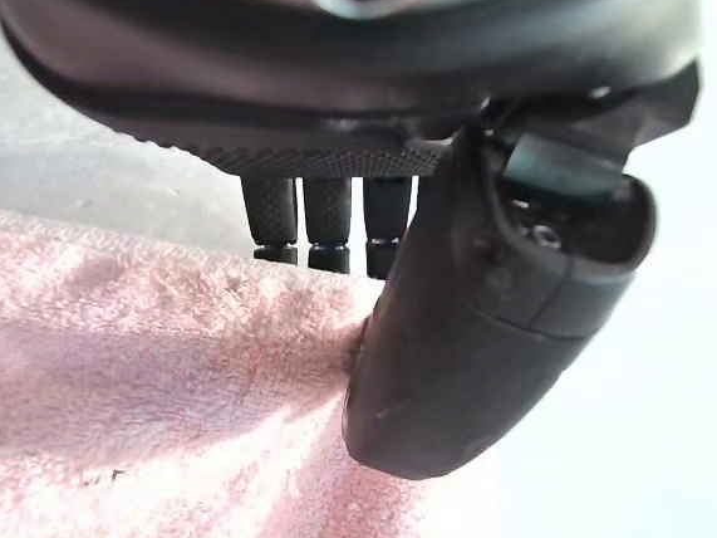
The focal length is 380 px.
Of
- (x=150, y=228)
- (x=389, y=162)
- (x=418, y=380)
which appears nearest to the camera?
(x=418, y=380)

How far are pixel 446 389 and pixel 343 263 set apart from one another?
0.236ft

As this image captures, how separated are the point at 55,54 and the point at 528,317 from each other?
0.249 ft

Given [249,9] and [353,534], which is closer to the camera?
[249,9]

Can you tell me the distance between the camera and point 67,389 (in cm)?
10.9

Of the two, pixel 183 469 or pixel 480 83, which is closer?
pixel 480 83

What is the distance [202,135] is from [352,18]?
1.37 inches

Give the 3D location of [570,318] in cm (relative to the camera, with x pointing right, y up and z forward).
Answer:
(2.7, -0.6, 4.8)

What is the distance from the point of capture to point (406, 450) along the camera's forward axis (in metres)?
0.076

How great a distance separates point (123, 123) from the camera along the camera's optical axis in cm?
6.2

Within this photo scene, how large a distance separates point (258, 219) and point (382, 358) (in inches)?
2.67

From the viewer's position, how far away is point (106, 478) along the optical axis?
0.347 feet

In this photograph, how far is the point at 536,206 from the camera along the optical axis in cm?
5.2

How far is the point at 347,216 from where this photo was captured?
0.128 metres

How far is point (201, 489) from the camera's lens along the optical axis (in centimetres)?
10.5

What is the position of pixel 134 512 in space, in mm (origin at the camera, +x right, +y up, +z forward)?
(-62, -68, 105)

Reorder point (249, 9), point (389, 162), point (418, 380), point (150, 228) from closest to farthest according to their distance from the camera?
point (249, 9) → point (418, 380) → point (389, 162) → point (150, 228)

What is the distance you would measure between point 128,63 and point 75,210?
7.35 inches

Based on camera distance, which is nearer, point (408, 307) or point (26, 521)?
point (408, 307)

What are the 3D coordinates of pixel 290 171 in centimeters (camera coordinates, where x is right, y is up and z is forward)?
(-1.5, 2.2, 8.8)

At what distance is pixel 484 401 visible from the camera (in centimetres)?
5.9

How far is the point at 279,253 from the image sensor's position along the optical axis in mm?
122
